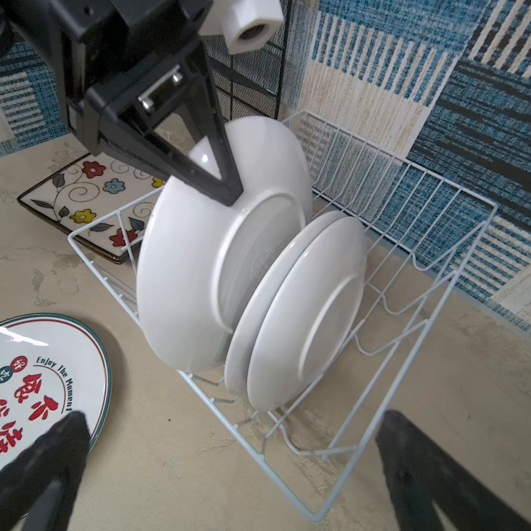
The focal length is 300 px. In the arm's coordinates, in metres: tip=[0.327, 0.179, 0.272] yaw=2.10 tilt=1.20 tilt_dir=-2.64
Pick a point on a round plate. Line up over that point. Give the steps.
Round plate: pixel (190, 284)
Where the gripper would land: (215, 514)
Error right in the image ≈ -0.027 m
Error up in the image ≈ 0.091 m
Image right, in the arm's axes = (cos(yaw), sin(yaw)) = (cos(2.10), sin(2.10)) = (-0.505, 0.863)
Image up, in the arm's axes = (-sin(yaw), cos(yaw)) = (-0.863, -0.505)
Move = error right × image right + error up × image up = -0.027 × (-0.505, 0.863) + 0.091 × (-0.863, -0.505) = (-0.065, -0.069) m
Target = tip + move = (0.327, 0.179) + (-0.065, -0.069) = (0.262, 0.110) m
Length of the move = √((-0.065)² + (-0.069)²) = 0.095 m
Already lined up (within 0.02 m)? 0.095 ≥ 0.02, so no
